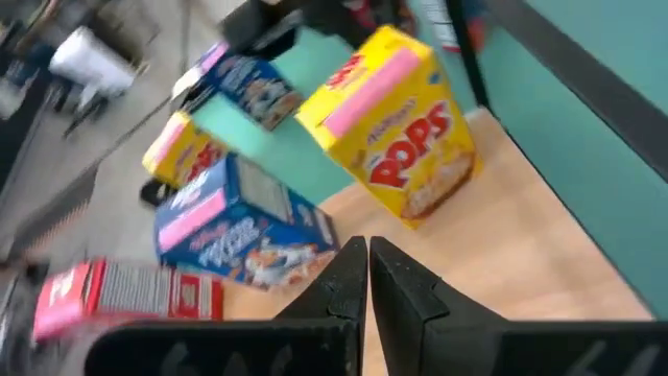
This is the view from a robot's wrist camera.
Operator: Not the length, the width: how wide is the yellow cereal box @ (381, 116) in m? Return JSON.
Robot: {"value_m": 0.069}
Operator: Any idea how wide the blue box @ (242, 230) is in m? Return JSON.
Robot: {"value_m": 0.078}
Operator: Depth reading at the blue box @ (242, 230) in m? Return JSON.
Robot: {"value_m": 0.212}
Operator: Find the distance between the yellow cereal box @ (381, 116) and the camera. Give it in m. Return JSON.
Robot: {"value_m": 0.166}
